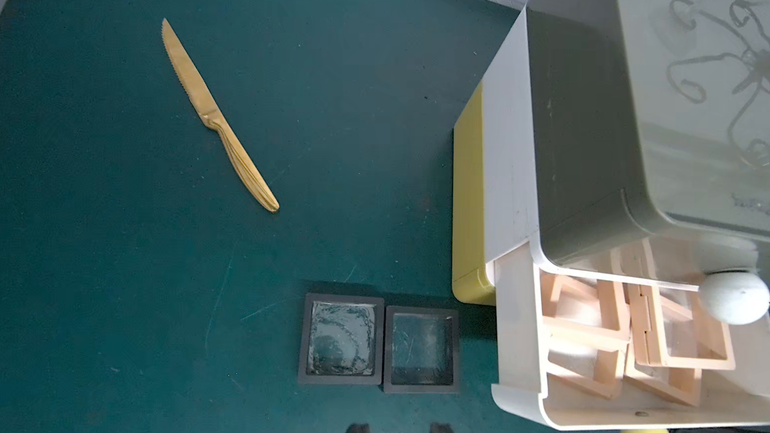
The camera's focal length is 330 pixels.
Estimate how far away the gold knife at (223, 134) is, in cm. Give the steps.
Actual size ≈ 20.6 cm
Edges: (161, 33), (270, 211)
Size in pixels = sqrt((270 - 161)^2 + (211 - 33)^2) = 209 px
Depth = focal length * actual size / size in pixels = 330 * 20.6 / 209 = 32.5 cm
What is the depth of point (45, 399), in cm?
24.0
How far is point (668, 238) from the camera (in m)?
0.15
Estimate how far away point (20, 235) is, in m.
0.26
